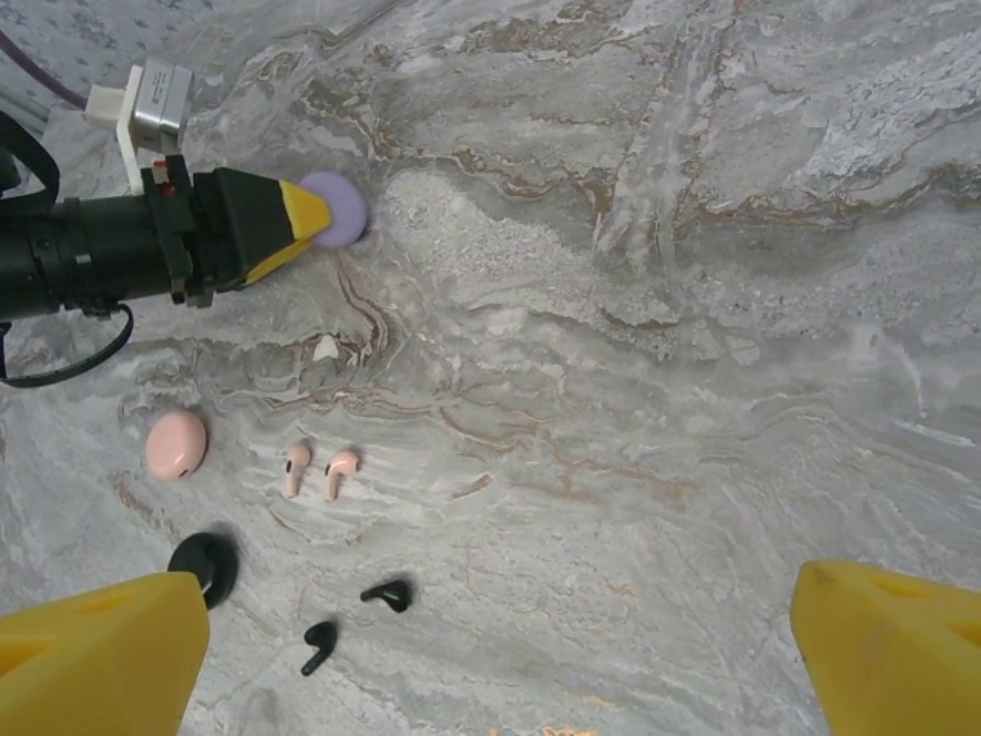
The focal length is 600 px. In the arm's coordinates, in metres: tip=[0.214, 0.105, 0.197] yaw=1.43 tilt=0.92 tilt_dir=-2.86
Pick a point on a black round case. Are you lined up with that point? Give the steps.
Black round case: pixel (206, 566)
Spot straight below the gripper: (714, 594)
Error right in the picture ≈ -0.293 m
Error up in the picture ≈ 0.021 m
Picture right, in the arm's axes = (cos(yaw), sin(yaw)) = (cos(1.43), sin(1.43)) = (0.140, 0.990)
Picture up, in the arm's axes = (-sin(yaw), cos(yaw)) = (-0.990, 0.140)
Move = error right * picture right + error up * picture up = -0.293 * (0.140, 0.990) + 0.021 * (-0.990, 0.140) = (-0.062, -0.287) m
Target = tip + move = (0.214, 0.105) + (-0.062, -0.287) = (0.152, -0.182) m
Distance to move = sqrt((-0.062)^2 + (-0.287)^2) = 0.294 m
Lined up (within 0.02 m)? 0.294 >= 0.02, so no
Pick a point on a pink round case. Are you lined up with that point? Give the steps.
Pink round case: pixel (177, 445)
Spot straight below the gripper: (714, 594)
Error right in the picture ≈ -0.338 m
Error up in the picture ≈ 0.102 m
Picture right, in the arm's axes = (cos(yaw), sin(yaw)) = (cos(1.43), sin(1.43)) = (0.140, 0.990)
Picture up, in the arm's axes = (-sin(yaw), cos(yaw)) = (-0.990, 0.140)
Move = error right * picture right + error up * picture up = -0.338 * (0.140, 0.990) + 0.102 * (-0.990, 0.140) = (-0.148, -0.320) m
Target = tip + move = (0.214, 0.105) + (-0.148, -0.320) = (0.066, -0.215) m
Distance to move = sqrt((-0.148)^2 + (-0.320)^2) = 0.353 m
Lined up (within 0.02 m)? 0.353 >= 0.02, so no
